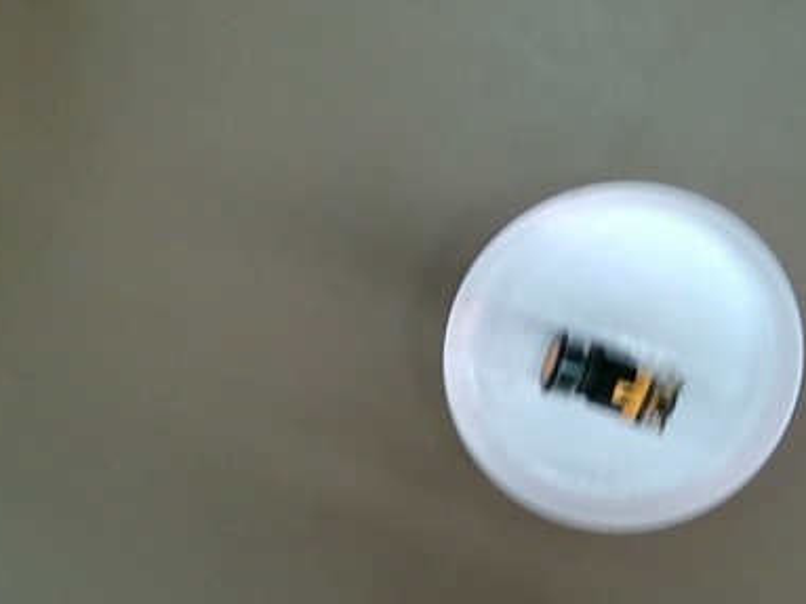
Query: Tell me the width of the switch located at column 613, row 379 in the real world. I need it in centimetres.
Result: 2.9 centimetres
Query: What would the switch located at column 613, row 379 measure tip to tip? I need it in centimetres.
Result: 7.0 centimetres
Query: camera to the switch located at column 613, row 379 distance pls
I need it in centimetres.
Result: 41.0 centimetres
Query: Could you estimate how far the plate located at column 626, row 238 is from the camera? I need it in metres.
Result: 0.419 metres
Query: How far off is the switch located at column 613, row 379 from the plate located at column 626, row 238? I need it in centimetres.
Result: 7.4 centimetres
